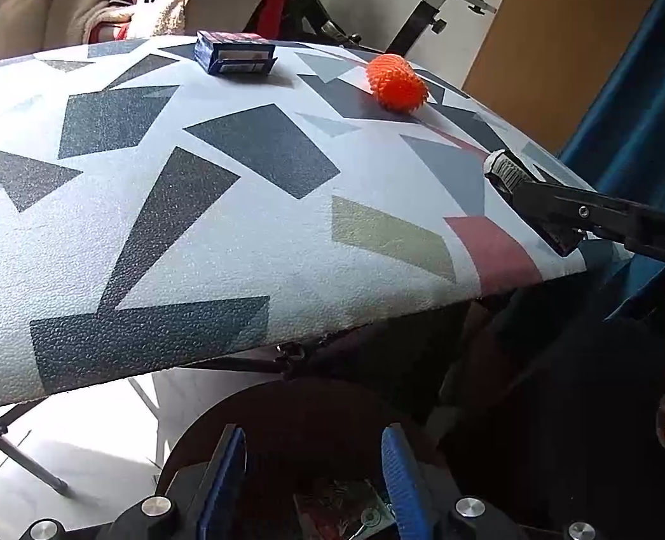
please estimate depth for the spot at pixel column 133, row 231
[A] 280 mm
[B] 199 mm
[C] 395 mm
[B] 199 mm

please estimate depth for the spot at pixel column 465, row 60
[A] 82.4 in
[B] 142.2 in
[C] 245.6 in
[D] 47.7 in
[D] 47.7 in

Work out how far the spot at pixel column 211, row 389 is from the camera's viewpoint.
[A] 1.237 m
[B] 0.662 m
[B] 0.662 m

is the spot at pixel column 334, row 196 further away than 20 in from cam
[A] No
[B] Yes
[A] No

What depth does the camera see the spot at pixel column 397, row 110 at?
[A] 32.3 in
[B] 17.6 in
[B] 17.6 in

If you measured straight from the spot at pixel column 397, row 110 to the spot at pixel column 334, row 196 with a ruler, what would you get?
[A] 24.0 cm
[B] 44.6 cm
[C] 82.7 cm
[A] 24.0 cm

